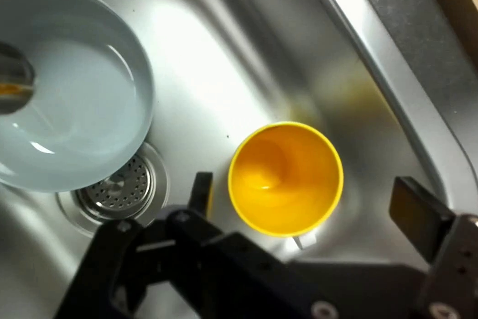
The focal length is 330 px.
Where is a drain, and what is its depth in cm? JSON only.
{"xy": [130, 195], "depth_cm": 36.7}
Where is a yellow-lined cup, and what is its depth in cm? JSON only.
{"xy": [286, 173], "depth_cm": 37.2}
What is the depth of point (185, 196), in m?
0.373
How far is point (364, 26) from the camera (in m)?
0.241
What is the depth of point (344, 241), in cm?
36.3
